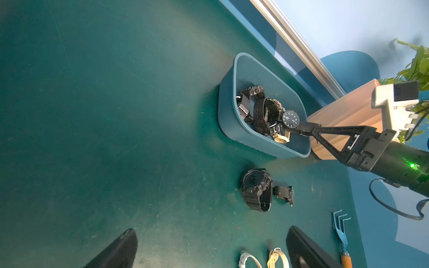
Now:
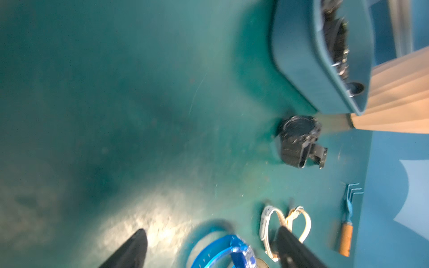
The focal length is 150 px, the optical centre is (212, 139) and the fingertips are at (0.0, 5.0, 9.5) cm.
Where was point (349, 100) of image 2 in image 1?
[290, 150]
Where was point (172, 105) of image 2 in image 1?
[144, 190]
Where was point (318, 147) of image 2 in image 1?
[281, 188]
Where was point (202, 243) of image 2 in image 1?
out of view
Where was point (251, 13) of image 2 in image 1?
[201, 108]
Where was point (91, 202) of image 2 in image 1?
out of view
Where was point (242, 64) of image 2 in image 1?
[199, 142]
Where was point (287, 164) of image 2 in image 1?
[254, 209]
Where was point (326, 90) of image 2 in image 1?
[268, 146]
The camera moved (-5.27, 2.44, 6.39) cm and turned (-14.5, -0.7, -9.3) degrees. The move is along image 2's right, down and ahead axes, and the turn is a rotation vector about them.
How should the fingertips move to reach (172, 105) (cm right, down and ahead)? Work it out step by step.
Same point in image 1: (144, 190)
Lens distortion: small, but non-square pixels can throw off triangulation
Depth ~ 13.9 cm
Right of the camera ~ -3.7 cm
Down from the camera ~ -3.0 cm
Offset = (right, down, depth) - fingertips = (-3.7, -3.0, 13.9) - (0.0, 5.0, 9.5) = (-3.7, -8.0, 4.4) cm
Would the fingertips close on that exact spot? no
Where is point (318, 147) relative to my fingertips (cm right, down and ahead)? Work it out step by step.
Same point in image 1: (281, 188)
Lens distortion: small
With the camera's turn undone = (281, 188) rotated by (14.5, 0.7, 9.3) degrees = (274, 159)
Disparity in x = 274 - 318 = -44 px
Pixels from centre = 274 - 212 = 62 px
Depth = (focal length * move right - pixels from centre * move ahead) / disparity = (150 * (-5.27) - 62 * 6.39) / (-44) = (-790.5 - 396.18) / (-44) = -1186.68 / (-44) = 27.0 cm
Right of the camera = (x - centre x) * depth / focal length = (318 - 212) * 27.0 / 150 = 19.1 cm
Down from the camera = (y - centre y) * depth / focal length = (147 - 139) * 27.0 / 150 = 1.4 cm
Offset = (right, down, depth) - fingertips = (19.1, 1.4, 27.0) - (0.0, 5.0, 9.5) = (19.1, -3.6, 17.5) cm
Would the fingertips close on that exact spot? no
